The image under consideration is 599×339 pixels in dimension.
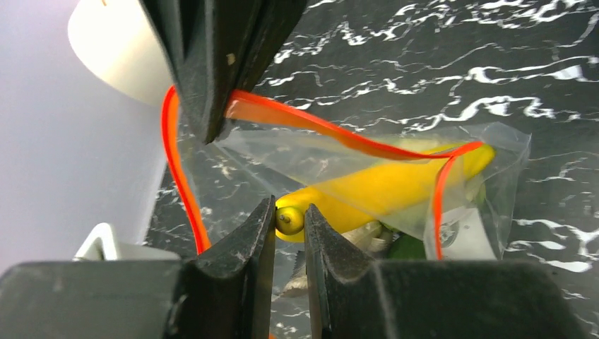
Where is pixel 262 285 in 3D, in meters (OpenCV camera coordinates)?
(-0.009, 0.030, 0.082)

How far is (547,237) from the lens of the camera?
0.261 metres

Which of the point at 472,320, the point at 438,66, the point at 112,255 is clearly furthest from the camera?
the point at 112,255

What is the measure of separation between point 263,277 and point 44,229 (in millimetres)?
635

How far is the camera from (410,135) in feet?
1.190

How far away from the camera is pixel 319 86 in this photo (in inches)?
18.56

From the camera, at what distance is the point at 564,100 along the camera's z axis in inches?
11.11

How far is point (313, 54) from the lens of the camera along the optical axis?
1.644ft

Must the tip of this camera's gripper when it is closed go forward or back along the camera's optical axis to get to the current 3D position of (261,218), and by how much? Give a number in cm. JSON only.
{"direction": "back", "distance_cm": 2.9}

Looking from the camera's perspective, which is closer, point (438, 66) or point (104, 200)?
point (438, 66)

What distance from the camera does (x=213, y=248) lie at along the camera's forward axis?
0.296 feet

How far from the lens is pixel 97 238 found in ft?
1.494

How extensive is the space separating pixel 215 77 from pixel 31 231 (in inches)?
23.89

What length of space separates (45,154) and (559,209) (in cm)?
72.9

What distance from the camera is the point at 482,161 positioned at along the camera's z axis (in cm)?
20.6

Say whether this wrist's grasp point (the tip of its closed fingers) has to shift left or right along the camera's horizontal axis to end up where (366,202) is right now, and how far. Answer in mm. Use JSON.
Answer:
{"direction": "right", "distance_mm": 45}

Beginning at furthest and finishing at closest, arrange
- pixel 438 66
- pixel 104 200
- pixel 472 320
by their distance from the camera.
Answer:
1. pixel 104 200
2. pixel 438 66
3. pixel 472 320

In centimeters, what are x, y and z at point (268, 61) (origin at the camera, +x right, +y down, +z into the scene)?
(-1.1, -4.9, 13.5)

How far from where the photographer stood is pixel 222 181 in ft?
1.799

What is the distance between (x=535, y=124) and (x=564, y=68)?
0.060 meters

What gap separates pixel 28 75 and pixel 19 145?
12.1cm

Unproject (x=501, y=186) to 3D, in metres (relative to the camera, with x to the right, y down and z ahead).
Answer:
(0.197, 0.013, 0.287)

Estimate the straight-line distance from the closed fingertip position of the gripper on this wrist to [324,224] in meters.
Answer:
0.039

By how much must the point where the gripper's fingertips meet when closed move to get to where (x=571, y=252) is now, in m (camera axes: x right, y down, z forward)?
(0.232, 0.048, 0.101)

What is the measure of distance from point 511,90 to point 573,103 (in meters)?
0.052

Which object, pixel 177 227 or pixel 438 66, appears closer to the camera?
pixel 438 66
